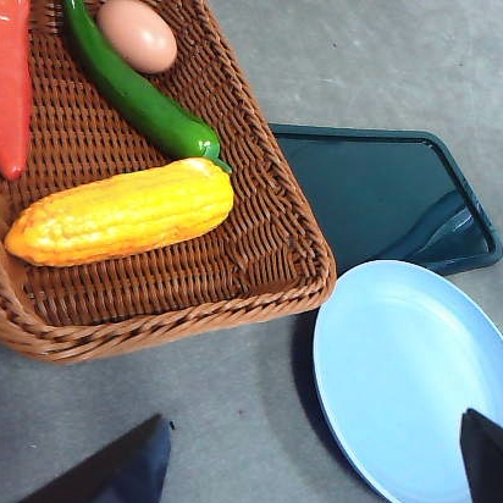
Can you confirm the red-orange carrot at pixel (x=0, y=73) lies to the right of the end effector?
Nope.
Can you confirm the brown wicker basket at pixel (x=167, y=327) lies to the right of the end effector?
Nope.
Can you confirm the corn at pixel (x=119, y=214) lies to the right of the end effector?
Nope.
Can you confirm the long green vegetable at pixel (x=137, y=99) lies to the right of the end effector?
Nope.
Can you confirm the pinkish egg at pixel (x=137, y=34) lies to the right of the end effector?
Nope.
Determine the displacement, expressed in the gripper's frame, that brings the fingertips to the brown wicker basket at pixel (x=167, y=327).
7.4 cm left, 3.9 cm down, 14.3 cm forward.
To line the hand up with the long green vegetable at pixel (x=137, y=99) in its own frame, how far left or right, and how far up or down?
12.2 cm left, 6.2 cm up.
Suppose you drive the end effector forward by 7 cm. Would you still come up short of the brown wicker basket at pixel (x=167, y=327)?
Yep.
